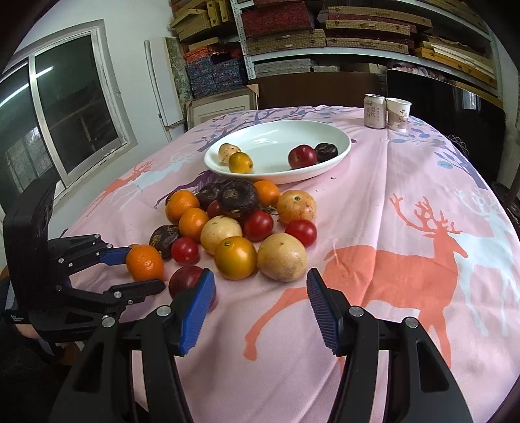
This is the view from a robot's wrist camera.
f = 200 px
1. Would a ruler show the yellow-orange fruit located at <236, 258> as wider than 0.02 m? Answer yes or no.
Yes.
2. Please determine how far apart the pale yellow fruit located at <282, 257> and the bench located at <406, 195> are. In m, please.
Approximately 0.194 m.
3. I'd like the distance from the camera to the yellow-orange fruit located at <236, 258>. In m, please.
Approximately 0.158 m.
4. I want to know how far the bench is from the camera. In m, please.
Approximately 0.210 m.
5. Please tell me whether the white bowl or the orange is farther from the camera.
The white bowl.
